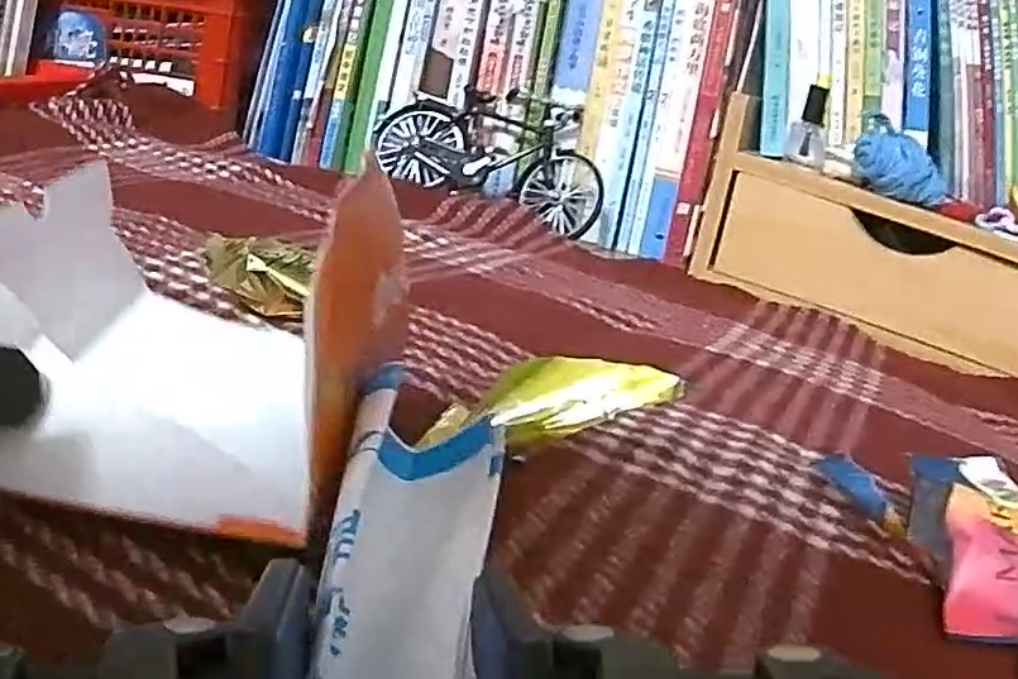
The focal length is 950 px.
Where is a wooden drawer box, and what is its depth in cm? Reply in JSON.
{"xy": [880, 276], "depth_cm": 54.7}
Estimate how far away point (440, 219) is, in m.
0.583
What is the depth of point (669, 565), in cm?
24.2
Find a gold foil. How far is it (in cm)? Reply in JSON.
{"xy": [261, 269], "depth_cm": 35.7}
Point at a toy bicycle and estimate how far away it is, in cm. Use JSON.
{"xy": [488, 162], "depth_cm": 67.1}
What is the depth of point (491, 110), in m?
0.680
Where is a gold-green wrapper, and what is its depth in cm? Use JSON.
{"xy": [570, 390], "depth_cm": 27.5}
